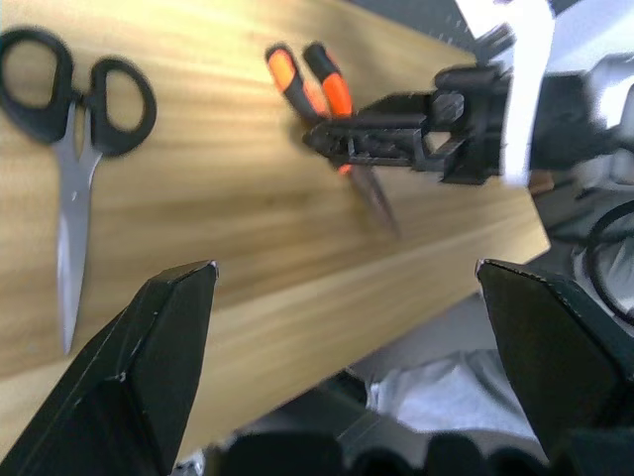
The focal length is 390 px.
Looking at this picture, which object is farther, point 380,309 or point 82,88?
point 380,309

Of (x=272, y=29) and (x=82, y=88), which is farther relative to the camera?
(x=272, y=29)

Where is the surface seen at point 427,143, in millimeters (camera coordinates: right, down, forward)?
(63, -55, 222)

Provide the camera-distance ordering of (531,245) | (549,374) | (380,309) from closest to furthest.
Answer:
1. (549,374)
2. (380,309)
3. (531,245)

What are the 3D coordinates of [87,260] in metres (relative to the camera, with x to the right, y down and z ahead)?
(-0.105, 0.009, 0.177)

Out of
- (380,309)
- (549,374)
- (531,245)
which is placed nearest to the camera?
(549,374)

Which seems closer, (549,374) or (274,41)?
(549,374)

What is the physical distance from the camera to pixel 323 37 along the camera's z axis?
33.5 centimetres

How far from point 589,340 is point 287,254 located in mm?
197

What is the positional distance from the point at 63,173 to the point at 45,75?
4.8 centimetres

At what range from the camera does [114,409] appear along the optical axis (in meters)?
0.061

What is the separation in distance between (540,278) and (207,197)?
0.183m

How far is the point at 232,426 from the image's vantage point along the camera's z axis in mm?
200

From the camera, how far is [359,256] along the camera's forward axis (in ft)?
0.959

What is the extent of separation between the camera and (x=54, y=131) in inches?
6.76

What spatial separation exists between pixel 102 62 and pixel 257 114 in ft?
0.323

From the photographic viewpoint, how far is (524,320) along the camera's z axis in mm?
86

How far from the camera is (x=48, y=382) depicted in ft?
0.518

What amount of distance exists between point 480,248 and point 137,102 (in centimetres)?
34.4

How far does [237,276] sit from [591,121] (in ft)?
0.649

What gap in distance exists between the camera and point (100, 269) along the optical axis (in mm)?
179

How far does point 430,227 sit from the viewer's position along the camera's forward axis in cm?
36.0

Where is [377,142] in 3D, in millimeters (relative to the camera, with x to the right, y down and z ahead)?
(37, -60, 240)
